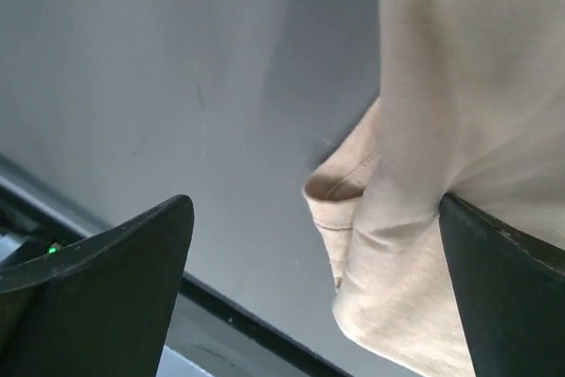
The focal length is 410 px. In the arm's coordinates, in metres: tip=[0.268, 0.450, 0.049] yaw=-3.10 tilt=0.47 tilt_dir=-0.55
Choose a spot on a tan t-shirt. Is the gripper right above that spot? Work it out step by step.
Tan t-shirt: at (518, 105)
Spot straight below the gripper: (342, 160)
Offset right in the picture ≈ 0.056 m
Offset up in the picture ≈ 0.047 m
Picture right, in the arm's axes = (cos(yaw), sin(yaw)) = (cos(-3.10), sin(-3.10)) = (-0.999, -0.042)
Picture up, in the arm's axes = (-sin(yaw), cos(yaw)) = (0.042, -0.999)
Move = offset right · picture right + offset up · picture up = 0.056 · (-0.999, -0.042) + 0.047 · (0.042, -0.999) = (-0.054, -0.049) m
New position = tip + move = (0.268, 0.450) + (-0.054, -0.049) = (0.214, 0.401) m
Length of the move = √((-0.054)² + (-0.049)²) = 0.073 m
Lined up (within 0.02 m)? 0.073 ≥ 0.02, so no
